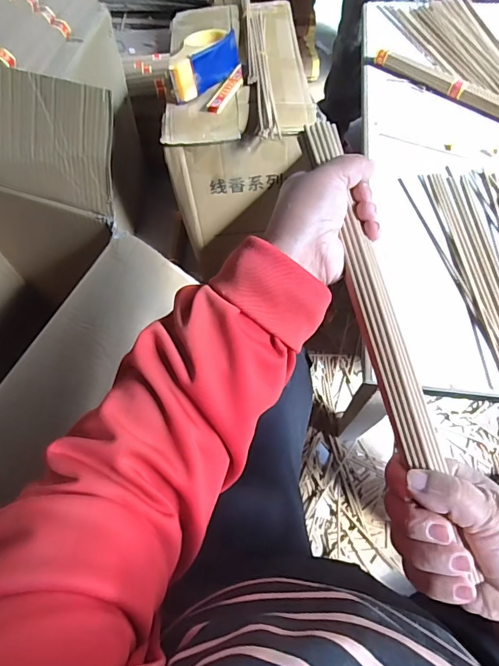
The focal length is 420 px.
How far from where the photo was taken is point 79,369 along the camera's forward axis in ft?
1.66

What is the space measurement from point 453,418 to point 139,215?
0.89 meters

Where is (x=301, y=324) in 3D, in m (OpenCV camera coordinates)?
(0.034, -0.006, 0.281)

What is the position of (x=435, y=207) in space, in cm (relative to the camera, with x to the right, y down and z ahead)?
(24.0, -16.3, 54.9)

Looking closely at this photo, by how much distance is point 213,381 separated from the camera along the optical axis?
0.25m

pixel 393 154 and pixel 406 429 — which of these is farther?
pixel 393 154

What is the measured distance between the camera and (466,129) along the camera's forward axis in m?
0.62

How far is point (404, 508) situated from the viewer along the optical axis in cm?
25.8

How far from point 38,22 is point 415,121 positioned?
25.64 inches

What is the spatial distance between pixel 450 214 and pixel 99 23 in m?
0.77

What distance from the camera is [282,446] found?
43.4 centimetres

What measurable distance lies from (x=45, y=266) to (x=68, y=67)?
36.7 centimetres

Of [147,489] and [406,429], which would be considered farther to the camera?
[406,429]

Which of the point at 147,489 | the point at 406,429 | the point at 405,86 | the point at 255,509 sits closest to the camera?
the point at 147,489

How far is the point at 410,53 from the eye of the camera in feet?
2.36

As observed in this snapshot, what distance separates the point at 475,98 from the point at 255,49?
0.39 m

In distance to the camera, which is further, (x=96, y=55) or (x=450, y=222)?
(x=96, y=55)

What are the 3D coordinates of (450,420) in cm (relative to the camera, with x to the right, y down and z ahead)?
(40.1, 17.4, 84.5)

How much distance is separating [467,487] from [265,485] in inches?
8.15

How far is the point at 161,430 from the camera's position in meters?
0.25

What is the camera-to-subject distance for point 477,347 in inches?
17.75

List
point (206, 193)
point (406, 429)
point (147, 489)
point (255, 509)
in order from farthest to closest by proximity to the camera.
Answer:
point (206, 193) > point (255, 509) > point (406, 429) > point (147, 489)

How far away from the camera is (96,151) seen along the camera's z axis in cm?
53.2
